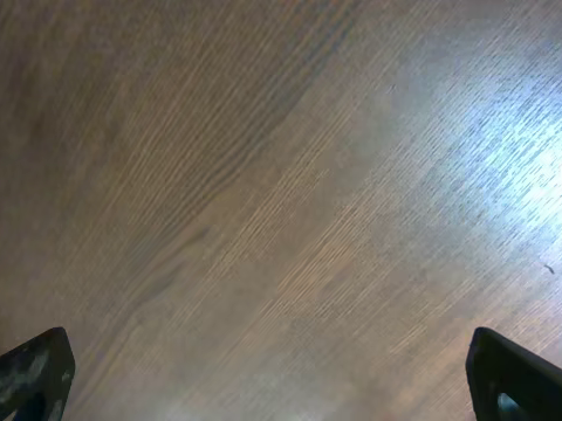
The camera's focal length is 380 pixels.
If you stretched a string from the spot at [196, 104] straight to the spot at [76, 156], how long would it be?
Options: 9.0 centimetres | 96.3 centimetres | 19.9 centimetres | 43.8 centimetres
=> 9.0 centimetres
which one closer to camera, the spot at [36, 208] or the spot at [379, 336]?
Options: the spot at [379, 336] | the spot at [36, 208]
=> the spot at [36, 208]
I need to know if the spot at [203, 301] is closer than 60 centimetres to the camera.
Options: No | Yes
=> Yes
